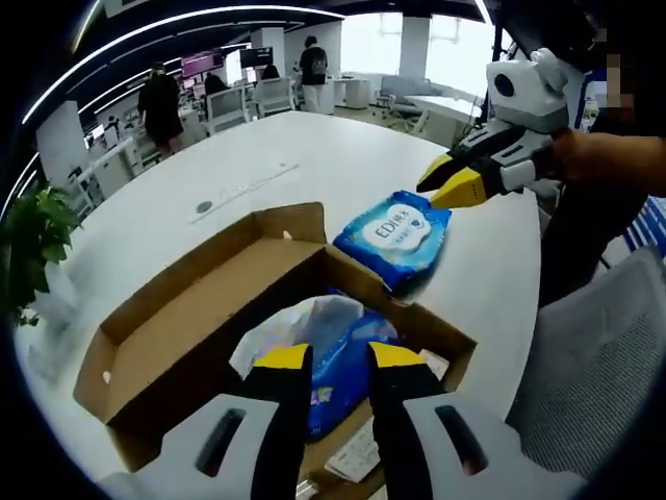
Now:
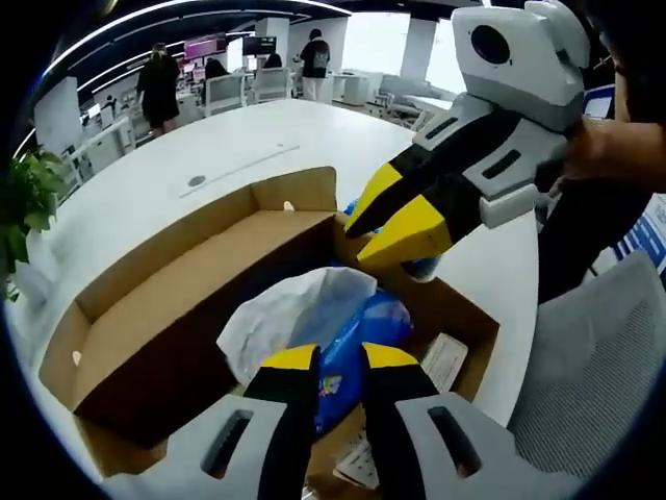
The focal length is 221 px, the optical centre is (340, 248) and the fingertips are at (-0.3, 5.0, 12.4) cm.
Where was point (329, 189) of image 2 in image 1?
[319, 223]
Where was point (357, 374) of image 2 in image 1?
[347, 385]
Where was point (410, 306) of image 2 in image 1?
[396, 325]
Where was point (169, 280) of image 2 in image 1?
[185, 307]
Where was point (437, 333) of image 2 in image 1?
[420, 349]
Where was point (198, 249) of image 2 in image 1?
[209, 277]
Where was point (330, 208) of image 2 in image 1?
[321, 240]
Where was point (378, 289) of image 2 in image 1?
[366, 311]
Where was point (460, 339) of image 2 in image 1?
[441, 354]
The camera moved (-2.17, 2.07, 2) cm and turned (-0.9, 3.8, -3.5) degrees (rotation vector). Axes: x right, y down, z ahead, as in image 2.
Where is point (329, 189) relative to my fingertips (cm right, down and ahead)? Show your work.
Same point in image 1: (319, 223)
Lens distortion: small
Corrected for the turn = (319, 223) rotated by (0.9, -3.8, 3.5) degrees = (306, 218)
Shift in y = 218 - 189 = 29 px
Pixels from centre = 218 - 248 = -30 px
Depth = (focal length * move down - pixels from centre * move ahead) / shift = (221 * 2.07 - (-30) * 2) / 29 = (457.47 - (-60)) / 29 = 517.47 / 29 = 17.8 cm
Right of the camera ~ -1.0 cm
Down from the camera ~ -4.9 cm
From the fingertips = (right, down, depth) - fingertips = (-1.0, -4.9, 17.8) - (-0.3, 5.0, 12.4) = (-0.7, -9.9, 5.4) cm
Between the fingers? no
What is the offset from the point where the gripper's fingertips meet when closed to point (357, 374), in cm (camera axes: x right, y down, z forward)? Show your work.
Same point in image 1: (347, 385)
Lens distortion: too large to triangulate
Depth ~ 13.0 cm
Right of the camera ~ 1.1 cm
Down from the camera ~ 8.4 cm
From the fingertips = (right, down, depth) - fingertips = (1.1, 8.4, 13.0) - (-0.3, 5.0, 12.4) = (1.4, 3.4, 0.6) cm
Between the fingers? no
